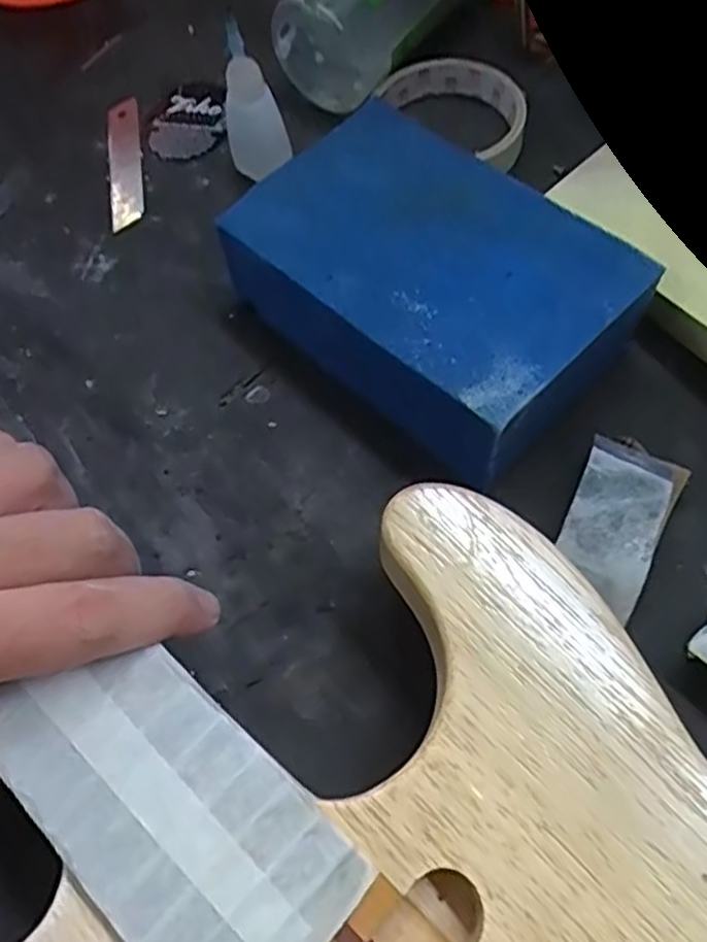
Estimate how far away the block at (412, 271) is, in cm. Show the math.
Opposite edges: (293, 157), (579, 390)
Physical size ≈ 16.3 cm
Size in pixels = √((579 - 293)² + (390 - 157)²) = 369 px
Focal length ≈ 750 px
Distance from the camera = focal length × physical size / size in pixels = 750 × 16.3 / 369 = 33.1 cm
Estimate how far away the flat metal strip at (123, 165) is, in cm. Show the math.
Opposite edges: (122, 102), (128, 227)
Physical size ≈ 7.0 cm
Size in pixels = √((128 - 122)² + (227 - 102)²) = 125 px
Distance from the camera = focal length × physical size / size in pixels = 750 × 7.0 / 125 = 42.0 cm
